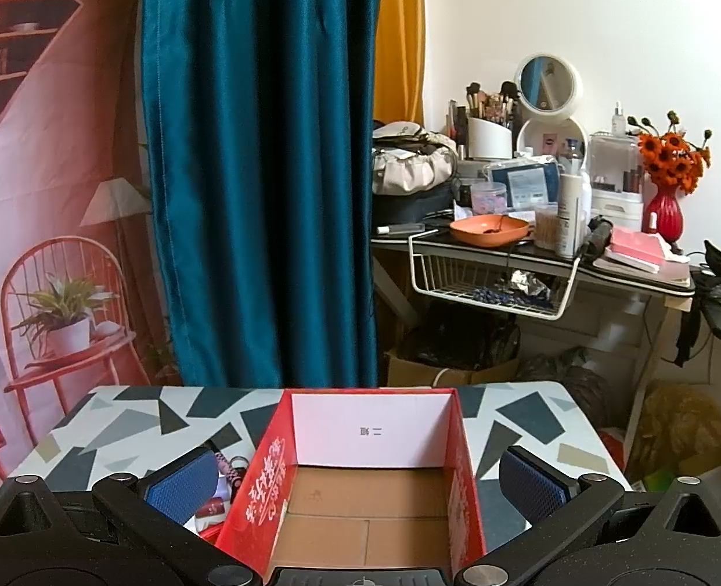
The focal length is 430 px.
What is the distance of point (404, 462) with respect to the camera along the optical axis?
0.551 meters

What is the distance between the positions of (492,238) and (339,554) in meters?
0.588

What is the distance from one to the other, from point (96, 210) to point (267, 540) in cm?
103.8

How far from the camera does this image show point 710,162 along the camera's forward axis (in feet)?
2.716

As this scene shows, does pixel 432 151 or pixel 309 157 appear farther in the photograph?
pixel 432 151

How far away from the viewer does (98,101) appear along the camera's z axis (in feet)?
3.195

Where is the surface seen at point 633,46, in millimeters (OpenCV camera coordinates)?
(728, -701, 868)

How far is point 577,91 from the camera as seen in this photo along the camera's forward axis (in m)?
0.964

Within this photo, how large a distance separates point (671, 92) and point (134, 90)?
1.491 metres

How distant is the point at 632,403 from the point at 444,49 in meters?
1.149

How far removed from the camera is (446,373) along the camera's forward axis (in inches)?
43.41

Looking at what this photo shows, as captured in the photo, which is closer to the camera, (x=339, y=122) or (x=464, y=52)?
(x=339, y=122)

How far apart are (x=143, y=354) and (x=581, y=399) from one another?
1.347 metres

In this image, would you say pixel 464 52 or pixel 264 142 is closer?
pixel 264 142

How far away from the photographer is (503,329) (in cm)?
120.5

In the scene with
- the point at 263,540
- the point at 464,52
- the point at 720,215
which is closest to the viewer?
the point at 263,540

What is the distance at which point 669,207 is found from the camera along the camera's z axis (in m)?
0.903

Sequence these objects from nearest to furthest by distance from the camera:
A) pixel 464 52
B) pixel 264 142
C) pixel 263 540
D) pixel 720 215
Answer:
pixel 263 540
pixel 264 142
pixel 720 215
pixel 464 52

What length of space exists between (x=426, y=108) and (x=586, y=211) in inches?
25.91

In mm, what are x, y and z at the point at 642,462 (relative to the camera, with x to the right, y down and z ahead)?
(747, 421, 901)

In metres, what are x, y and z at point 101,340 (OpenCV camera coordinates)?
(-0.757, 0.116, 1.105)

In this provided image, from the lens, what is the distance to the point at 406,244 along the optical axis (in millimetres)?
911

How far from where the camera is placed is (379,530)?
456mm
